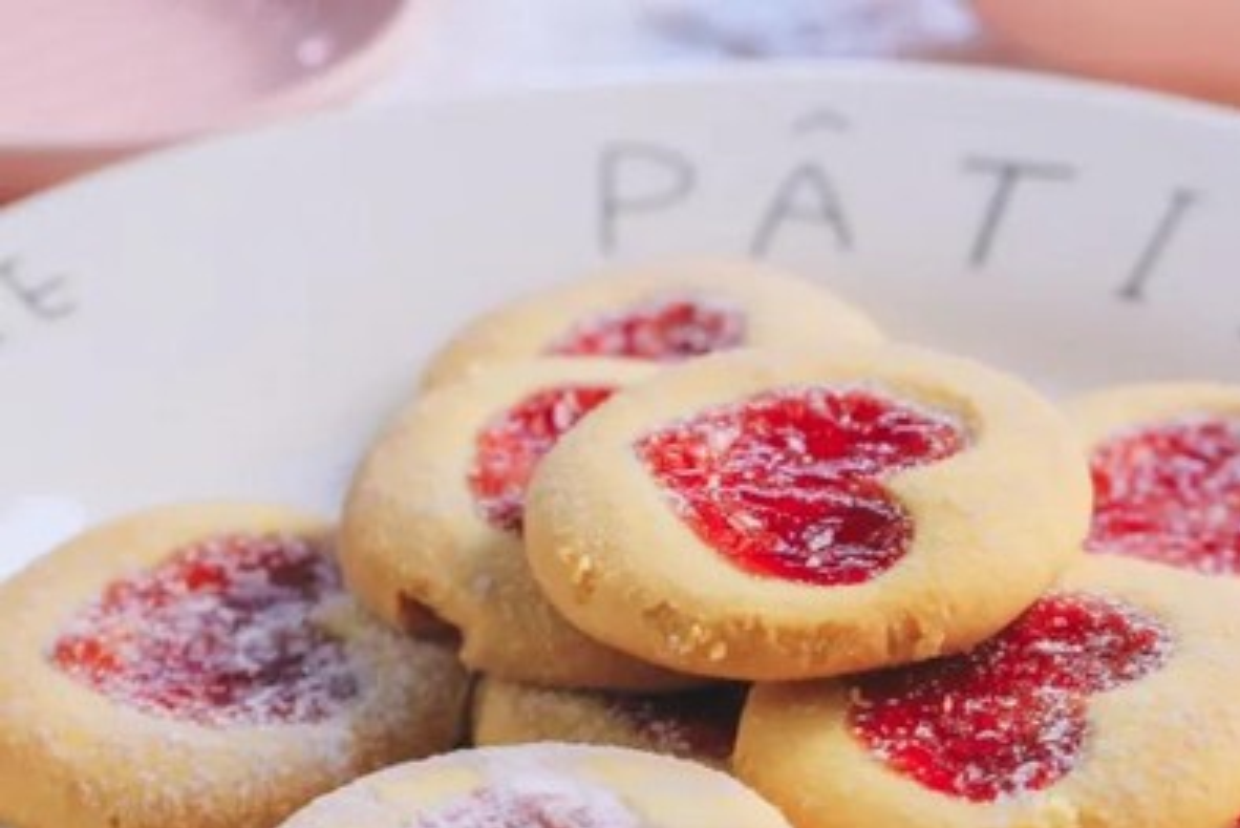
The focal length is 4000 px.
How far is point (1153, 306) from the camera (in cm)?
48.1
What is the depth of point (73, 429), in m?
0.453
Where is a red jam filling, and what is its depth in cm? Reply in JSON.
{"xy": [800, 480], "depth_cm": 40.0}
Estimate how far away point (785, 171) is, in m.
0.493
